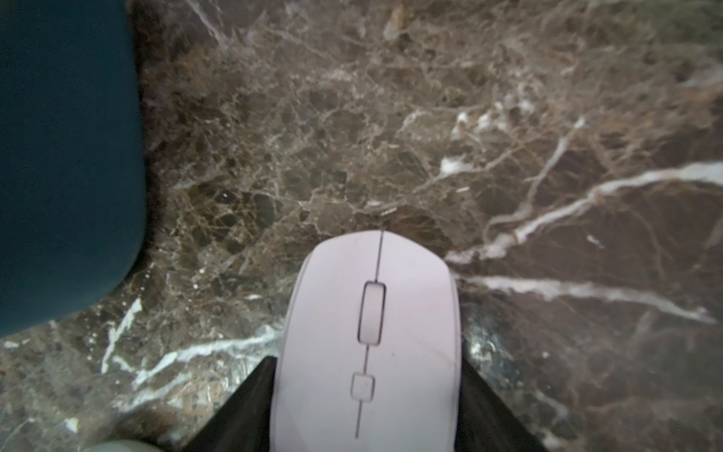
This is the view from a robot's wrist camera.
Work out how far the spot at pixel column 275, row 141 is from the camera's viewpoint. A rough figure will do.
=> 10 centimetres
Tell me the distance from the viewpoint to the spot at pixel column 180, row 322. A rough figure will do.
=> 11 centimetres
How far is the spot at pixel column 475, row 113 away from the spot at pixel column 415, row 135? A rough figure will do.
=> 2 centimetres
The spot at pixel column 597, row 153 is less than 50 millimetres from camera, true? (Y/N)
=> N
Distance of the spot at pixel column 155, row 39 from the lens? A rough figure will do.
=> 11 centimetres
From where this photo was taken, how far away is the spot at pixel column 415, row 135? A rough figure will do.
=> 10 centimetres
